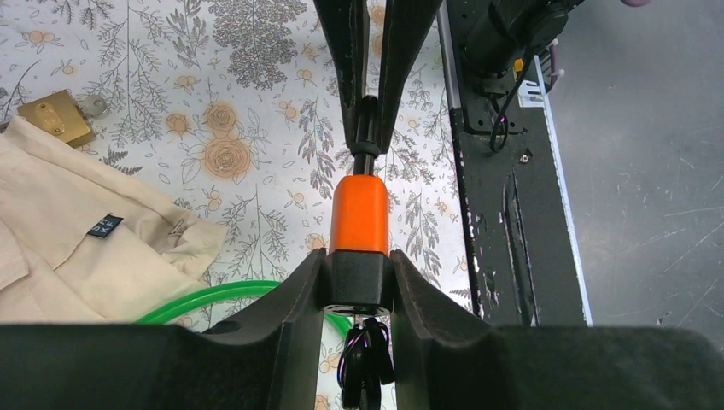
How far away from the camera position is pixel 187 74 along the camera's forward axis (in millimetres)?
356

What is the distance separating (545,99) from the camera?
44.5 centimetres

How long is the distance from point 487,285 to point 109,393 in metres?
0.377

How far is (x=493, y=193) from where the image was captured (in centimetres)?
39.7

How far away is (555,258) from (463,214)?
111 millimetres

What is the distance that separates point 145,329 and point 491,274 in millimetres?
377

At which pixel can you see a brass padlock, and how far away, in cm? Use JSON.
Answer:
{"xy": [55, 115], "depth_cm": 30.4}

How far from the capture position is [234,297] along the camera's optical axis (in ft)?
0.971

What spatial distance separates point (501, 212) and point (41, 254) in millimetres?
403

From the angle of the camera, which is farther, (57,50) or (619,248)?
(619,248)

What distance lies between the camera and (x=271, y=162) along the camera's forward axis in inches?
13.92

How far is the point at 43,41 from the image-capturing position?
33.3 cm

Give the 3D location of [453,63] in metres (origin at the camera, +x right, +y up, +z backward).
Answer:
(0.105, 0.169, -0.426)

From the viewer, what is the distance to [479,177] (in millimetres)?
399

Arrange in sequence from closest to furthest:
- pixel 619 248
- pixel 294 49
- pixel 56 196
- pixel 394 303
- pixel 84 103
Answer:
pixel 394 303 < pixel 56 196 < pixel 84 103 < pixel 294 49 < pixel 619 248

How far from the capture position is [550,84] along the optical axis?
45.3cm

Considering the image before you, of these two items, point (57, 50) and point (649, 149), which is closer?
point (57, 50)

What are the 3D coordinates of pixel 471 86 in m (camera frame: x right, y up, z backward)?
(0.122, 0.139, -0.415)
